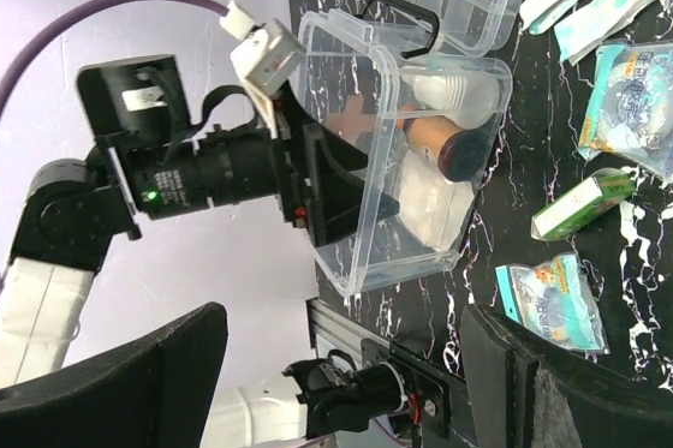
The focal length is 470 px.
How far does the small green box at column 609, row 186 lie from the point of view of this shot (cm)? 29.1 centimetres, roughly.
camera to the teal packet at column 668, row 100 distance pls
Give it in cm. Roughly 25.8 centimetres.
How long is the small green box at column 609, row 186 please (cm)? 7.2 centimetres or so.
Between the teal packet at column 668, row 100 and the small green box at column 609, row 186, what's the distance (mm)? About 57 millimetres apart.
